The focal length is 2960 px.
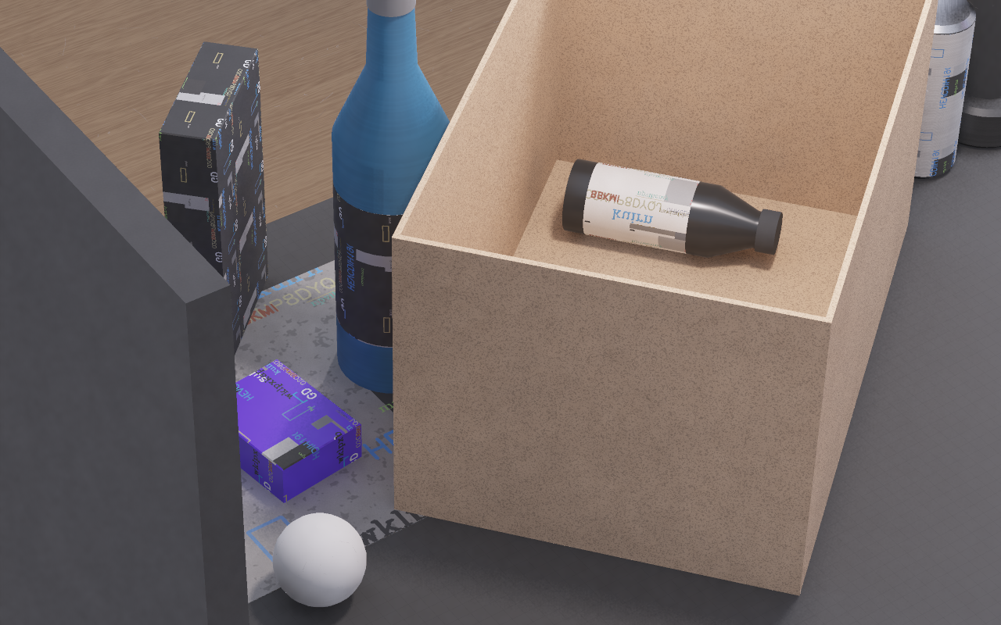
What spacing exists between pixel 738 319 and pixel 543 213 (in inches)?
16.64

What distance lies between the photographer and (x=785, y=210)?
2096 mm

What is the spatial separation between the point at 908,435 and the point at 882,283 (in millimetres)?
110

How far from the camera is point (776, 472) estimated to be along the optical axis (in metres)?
1.752

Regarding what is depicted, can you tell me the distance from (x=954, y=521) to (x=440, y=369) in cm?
34.7

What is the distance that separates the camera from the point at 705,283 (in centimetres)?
203.3

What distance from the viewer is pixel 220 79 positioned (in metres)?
1.886

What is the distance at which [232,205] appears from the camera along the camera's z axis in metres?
1.905

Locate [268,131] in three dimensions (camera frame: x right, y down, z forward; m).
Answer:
(-0.252, -0.197, 3.217)

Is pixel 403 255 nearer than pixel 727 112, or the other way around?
pixel 403 255

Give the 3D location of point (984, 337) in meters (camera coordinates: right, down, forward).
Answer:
(0.327, 0.017, 2.001)

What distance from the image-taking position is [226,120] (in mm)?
1857

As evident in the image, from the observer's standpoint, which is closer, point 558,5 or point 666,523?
point 666,523

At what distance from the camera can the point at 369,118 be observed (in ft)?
5.970

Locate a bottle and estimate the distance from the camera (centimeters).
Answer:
[665,212], 202.6 centimeters

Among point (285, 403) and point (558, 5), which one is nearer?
point (285, 403)

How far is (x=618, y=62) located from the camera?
2068mm

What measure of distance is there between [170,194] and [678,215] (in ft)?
1.194
